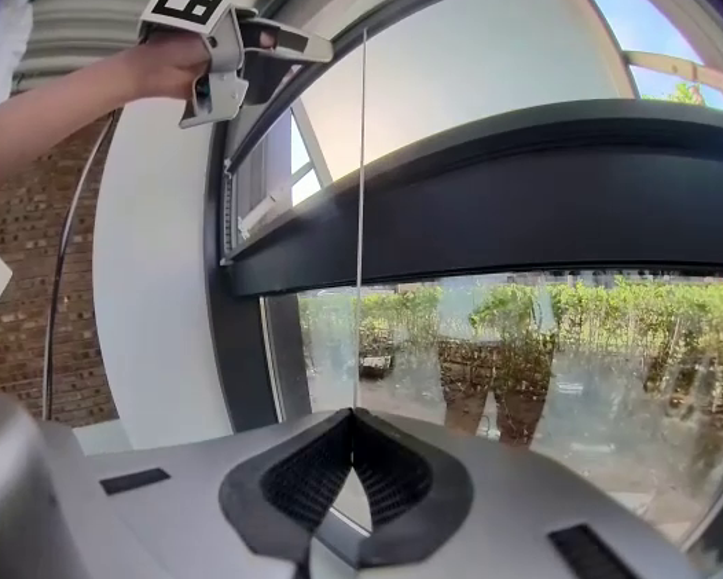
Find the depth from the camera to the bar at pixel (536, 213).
That's 9.6 cm.

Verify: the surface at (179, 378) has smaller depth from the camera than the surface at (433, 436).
no

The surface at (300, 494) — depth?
Around 5.6 cm.

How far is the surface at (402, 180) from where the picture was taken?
That's 14.5 cm.

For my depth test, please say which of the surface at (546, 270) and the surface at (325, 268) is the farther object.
That's the surface at (325, 268).

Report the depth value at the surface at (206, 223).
39.3 cm or so.

